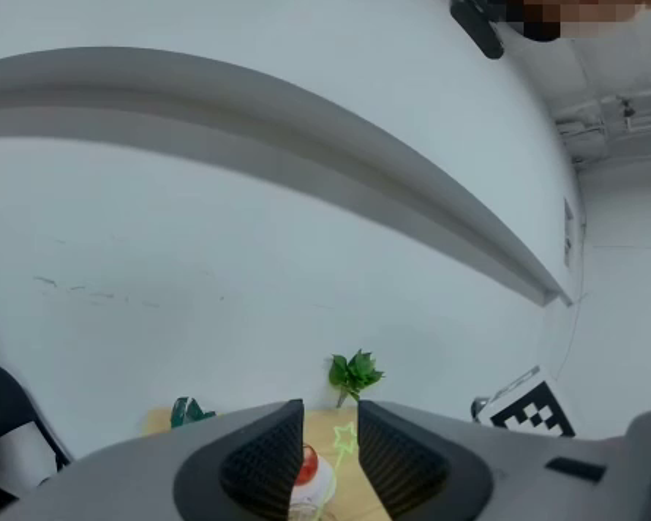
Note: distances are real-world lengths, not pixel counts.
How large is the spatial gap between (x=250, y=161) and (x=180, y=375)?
565 mm

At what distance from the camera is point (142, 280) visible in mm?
435

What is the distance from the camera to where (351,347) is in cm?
63.4

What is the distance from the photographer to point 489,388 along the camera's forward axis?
39.12 inches

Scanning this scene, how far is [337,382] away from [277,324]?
10.13 inches

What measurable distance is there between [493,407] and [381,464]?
0.397 ft

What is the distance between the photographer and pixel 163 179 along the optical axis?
458mm

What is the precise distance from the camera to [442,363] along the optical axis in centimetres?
80.1

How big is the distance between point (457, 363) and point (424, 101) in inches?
40.87

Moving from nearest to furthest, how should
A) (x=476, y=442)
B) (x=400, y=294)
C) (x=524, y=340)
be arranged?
(x=476, y=442) → (x=400, y=294) → (x=524, y=340)

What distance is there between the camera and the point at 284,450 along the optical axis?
0.256 feet

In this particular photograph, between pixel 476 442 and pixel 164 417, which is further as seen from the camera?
pixel 164 417

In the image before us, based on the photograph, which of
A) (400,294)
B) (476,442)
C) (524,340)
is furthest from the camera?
(524,340)

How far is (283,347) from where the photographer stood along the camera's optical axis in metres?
0.56

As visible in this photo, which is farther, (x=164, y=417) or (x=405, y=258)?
(x=405, y=258)

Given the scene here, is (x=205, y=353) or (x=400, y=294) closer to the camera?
(x=205, y=353)

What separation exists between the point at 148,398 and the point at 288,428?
0.61 meters

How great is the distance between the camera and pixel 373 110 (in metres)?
0.48

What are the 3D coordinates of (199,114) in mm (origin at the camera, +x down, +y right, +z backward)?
(-381, -321, -488)

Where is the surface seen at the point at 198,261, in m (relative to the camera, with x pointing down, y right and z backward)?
(-0.004, -0.300, -0.487)

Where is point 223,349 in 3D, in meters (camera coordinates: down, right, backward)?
(0.215, -0.259, -0.497)

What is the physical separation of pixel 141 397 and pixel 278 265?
504mm

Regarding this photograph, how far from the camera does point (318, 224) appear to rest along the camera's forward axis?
23.78 inches
